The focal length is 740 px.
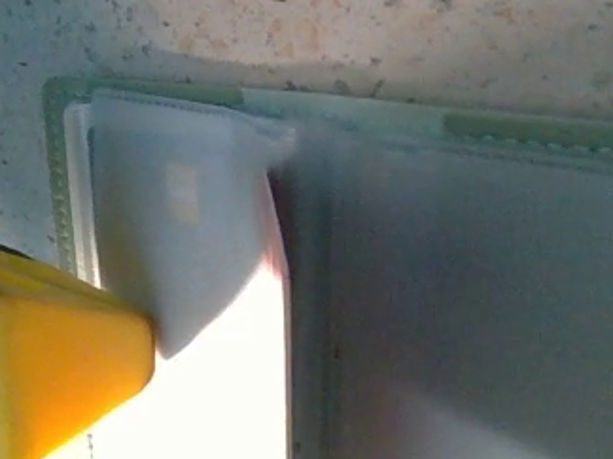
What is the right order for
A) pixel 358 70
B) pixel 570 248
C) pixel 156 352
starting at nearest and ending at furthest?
pixel 570 248, pixel 358 70, pixel 156 352

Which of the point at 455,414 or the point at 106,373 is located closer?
the point at 455,414

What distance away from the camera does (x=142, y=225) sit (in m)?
0.145

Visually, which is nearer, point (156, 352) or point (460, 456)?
point (460, 456)

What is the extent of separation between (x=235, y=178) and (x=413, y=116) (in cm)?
3.3

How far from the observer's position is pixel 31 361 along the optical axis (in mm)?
122

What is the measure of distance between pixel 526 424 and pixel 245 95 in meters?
0.073

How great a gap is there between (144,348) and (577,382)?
0.083m

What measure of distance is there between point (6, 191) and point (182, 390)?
8.9cm

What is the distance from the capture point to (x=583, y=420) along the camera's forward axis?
0.314 feet

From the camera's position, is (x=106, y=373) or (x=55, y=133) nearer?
(x=106, y=373)

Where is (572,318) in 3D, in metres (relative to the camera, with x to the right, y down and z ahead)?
(0.034, 0.011, 0.094)

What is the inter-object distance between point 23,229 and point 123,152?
72 millimetres

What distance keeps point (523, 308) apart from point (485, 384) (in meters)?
0.013

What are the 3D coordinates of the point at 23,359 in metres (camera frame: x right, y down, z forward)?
(-0.047, 0.022, 0.121)

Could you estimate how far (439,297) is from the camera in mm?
107

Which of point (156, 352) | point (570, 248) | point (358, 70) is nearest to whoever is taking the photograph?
point (570, 248)

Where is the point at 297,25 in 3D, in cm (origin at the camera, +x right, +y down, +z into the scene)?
(-0.2, -3.3, 12.4)

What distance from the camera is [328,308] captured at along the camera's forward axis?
122 mm

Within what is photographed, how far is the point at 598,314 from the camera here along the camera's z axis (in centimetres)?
9.2

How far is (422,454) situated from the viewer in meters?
0.115

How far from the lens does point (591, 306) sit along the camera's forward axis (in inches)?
3.63

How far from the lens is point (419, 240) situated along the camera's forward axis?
0.108m
